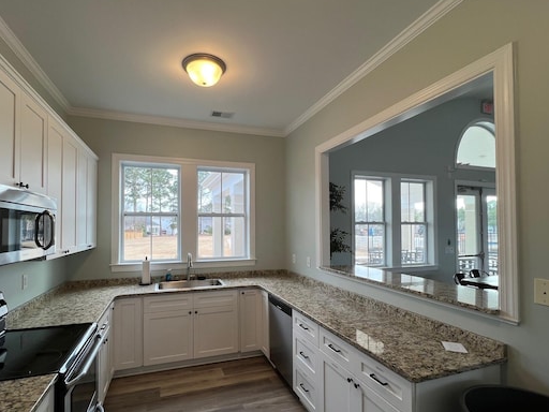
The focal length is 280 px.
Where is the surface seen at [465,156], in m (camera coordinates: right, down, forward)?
(3.32, -0.85, 5.22)

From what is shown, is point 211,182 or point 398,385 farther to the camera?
point 211,182

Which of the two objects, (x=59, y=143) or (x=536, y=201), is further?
(x=59, y=143)

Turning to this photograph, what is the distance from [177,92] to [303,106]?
4.55ft

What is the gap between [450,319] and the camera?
1.74 m

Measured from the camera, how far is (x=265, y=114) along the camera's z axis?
346 centimetres

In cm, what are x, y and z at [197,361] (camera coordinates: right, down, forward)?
(-87, 175, 294)

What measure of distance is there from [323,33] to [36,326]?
2878 mm

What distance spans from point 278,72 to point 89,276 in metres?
3.02

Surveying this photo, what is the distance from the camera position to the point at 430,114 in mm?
4858

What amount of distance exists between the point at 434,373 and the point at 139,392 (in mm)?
2507

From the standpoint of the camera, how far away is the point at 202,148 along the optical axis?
3.68 m

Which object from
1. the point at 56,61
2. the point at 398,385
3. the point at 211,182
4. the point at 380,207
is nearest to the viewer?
the point at 398,385

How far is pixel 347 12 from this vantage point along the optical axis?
75.4 inches

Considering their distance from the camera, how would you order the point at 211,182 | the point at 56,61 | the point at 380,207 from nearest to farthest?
1. the point at 56,61
2. the point at 211,182
3. the point at 380,207

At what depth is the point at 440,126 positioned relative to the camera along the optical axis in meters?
4.93

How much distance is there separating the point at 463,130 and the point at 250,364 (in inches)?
200

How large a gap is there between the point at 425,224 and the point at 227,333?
12.2 feet

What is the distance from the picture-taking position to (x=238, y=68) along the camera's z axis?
2.48 metres

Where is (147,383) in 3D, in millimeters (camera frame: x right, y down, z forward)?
(-1275, 1771, 2553)

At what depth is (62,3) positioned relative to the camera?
1.71 meters

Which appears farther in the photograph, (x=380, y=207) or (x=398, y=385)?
(x=380, y=207)

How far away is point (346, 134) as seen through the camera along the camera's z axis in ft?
8.85
